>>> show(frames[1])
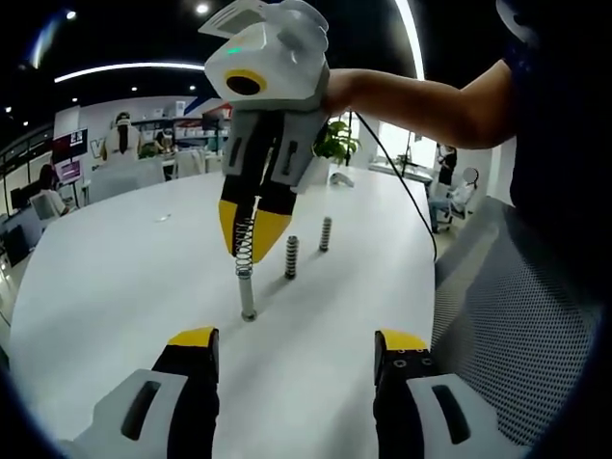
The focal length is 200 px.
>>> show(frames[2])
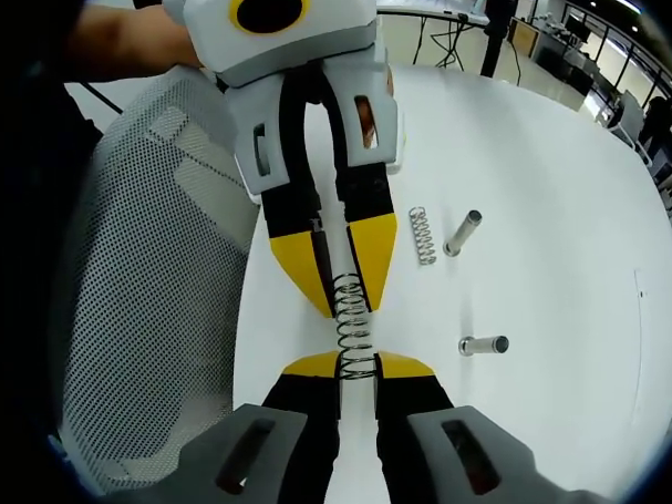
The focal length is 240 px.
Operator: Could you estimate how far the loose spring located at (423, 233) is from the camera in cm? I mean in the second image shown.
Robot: approx. 20.4 cm
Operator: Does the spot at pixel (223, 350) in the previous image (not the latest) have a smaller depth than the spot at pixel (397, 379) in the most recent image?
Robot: no
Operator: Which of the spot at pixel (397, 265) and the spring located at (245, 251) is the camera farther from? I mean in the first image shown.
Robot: the spot at pixel (397, 265)
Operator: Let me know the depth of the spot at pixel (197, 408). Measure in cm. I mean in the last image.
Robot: approx. 16.3 cm
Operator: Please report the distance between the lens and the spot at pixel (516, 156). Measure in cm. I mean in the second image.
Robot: approx. 23.2 cm
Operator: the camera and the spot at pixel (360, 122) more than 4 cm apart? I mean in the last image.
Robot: yes
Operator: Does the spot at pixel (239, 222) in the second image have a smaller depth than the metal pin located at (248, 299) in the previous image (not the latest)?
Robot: no
